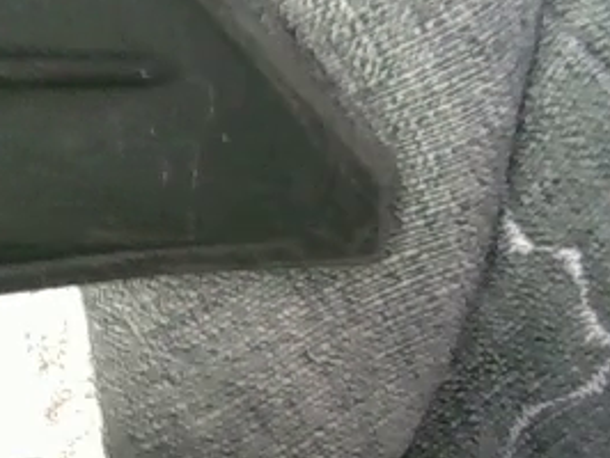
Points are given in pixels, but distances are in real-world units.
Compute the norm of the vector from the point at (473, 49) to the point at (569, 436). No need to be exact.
Roughly 53 mm in a straight line.
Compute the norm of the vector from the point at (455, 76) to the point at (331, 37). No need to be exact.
Roughly 16 mm in a straight line.
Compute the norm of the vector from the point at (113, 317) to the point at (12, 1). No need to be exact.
Roughly 43 mm in a straight line.
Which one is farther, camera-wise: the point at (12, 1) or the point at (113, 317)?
The point at (113, 317) is more distant.
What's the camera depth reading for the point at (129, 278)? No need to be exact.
Around 105 mm.
